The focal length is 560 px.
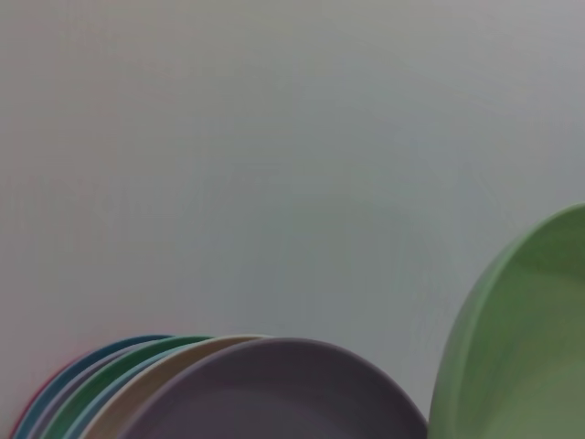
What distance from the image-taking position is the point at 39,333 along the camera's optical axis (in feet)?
1.307

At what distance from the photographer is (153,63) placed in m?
0.472

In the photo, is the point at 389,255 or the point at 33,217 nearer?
the point at 33,217

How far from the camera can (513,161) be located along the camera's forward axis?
57.5 centimetres

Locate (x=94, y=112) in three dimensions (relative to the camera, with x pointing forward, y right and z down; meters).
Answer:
(0.446, -0.152, -0.087)

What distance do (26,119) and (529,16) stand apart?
1.670ft

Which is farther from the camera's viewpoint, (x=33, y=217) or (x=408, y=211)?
(x=408, y=211)

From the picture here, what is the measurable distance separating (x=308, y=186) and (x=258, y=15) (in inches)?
6.42

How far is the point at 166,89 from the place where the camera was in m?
0.472

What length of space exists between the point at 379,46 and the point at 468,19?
0.354ft

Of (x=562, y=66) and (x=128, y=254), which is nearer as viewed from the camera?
(x=128, y=254)

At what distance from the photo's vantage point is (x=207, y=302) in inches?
17.67

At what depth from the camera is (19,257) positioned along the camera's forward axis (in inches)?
15.91

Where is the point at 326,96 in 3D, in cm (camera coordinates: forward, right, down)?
(52.4, 3.8, -11.8)

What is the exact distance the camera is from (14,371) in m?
0.388

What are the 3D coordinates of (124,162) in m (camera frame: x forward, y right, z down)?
(0.446, -0.129, -0.048)

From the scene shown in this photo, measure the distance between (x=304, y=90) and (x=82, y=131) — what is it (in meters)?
0.200

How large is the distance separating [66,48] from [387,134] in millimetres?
293

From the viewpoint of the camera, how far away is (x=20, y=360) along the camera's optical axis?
390 millimetres

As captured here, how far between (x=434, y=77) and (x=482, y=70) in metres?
0.059

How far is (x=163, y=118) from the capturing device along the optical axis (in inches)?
18.32
